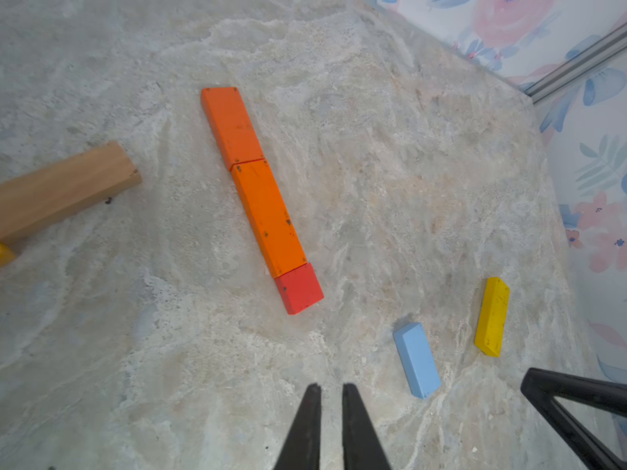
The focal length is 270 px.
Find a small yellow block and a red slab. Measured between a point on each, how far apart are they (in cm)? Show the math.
Small yellow block: at (488, 340), depth: about 31.9 cm
Red slab: at (297, 284), depth: about 21.2 cm
Gap across the image: about 22.8 cm
Depth gap = 31.9 - 21.2 = 10.7 cm
Straight-line distance = sqrt(gap across the image^2 + depth gap^2) = sqrt(22.8^2 + 10.7^2) = 25.2 cm
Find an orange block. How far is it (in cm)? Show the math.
Location: (225, 113)
Edge pixels: (217, 88), (245, 162)
Size in pixels = sqrt((245 - 217)^2 + (162 - 88)^2) = 79 px
Physical size: about 6.0 cm
Depth = focal length * physical size / size in pixels = 270 * 6.0 / 79 = 20.5 cm
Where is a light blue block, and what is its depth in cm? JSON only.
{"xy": [414, 348], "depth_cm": 25.9}
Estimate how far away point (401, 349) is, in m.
0.261
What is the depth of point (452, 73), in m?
0.425
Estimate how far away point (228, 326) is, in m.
0.196
